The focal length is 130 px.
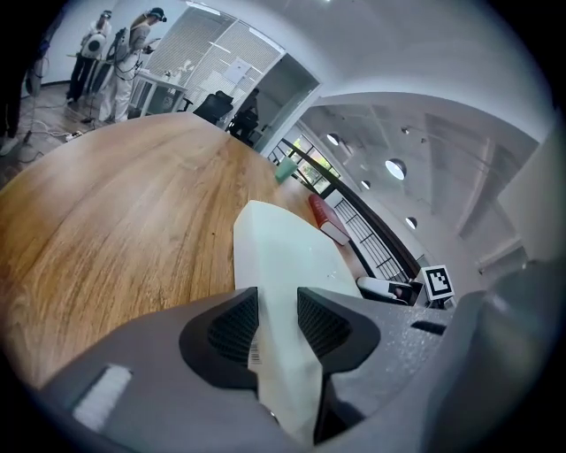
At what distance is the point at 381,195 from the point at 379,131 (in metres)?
3.235

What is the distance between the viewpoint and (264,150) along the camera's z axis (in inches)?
101.57

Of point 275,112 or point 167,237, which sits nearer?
point 167,237

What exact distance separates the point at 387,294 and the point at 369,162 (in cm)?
611.3

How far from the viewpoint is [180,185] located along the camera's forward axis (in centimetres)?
18.8

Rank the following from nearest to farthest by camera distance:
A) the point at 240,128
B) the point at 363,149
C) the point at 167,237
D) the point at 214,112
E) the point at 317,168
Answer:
the point at 167,237 < the point at 317,168 < the point at 214,112 < the point at 240,128 < the point at 363,149

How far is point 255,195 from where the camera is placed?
33.9cm

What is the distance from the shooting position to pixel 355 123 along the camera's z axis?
3.528 meters

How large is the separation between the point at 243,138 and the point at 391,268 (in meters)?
7.260

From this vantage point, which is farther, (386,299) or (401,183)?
(401,183)

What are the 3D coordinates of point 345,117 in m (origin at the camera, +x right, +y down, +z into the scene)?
(2.252, -3.730, 3.638)

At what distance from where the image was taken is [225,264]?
0.521 ft

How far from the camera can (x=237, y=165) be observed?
400mm

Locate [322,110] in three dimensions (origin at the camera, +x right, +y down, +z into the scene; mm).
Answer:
(1536, -4212, 3916)

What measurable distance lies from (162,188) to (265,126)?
4.450 m

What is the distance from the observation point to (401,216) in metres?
4.426

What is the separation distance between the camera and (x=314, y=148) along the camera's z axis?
17.599 feet

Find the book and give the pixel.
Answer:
(284, 257)
